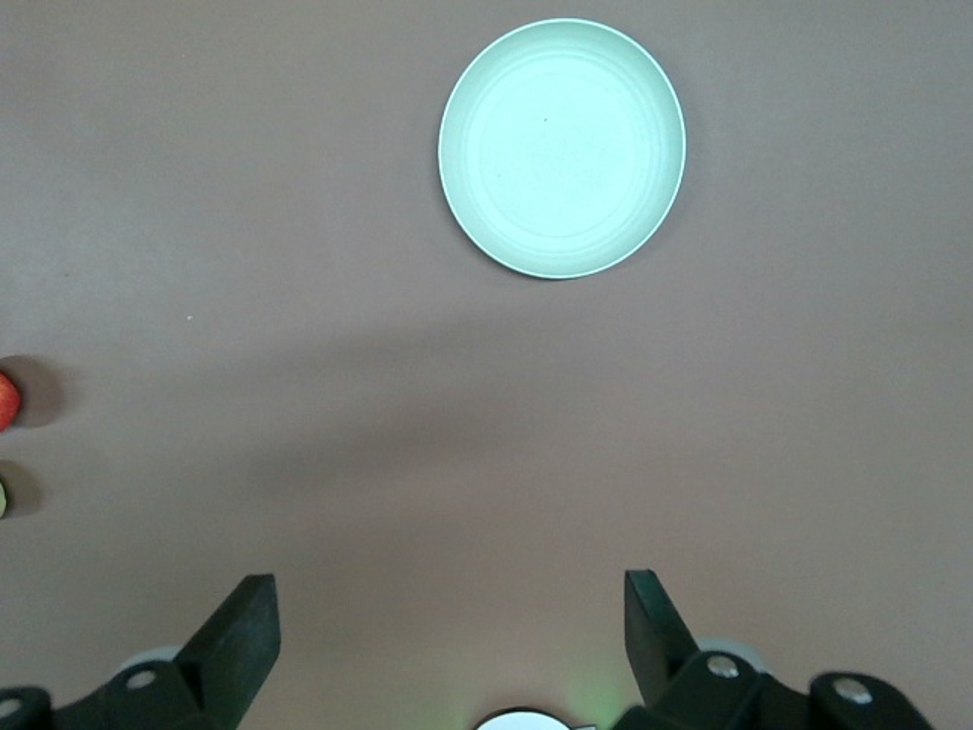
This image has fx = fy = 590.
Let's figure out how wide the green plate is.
Somewhere near 22.8 centimetres.
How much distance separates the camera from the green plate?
About 55.0 centimetres.
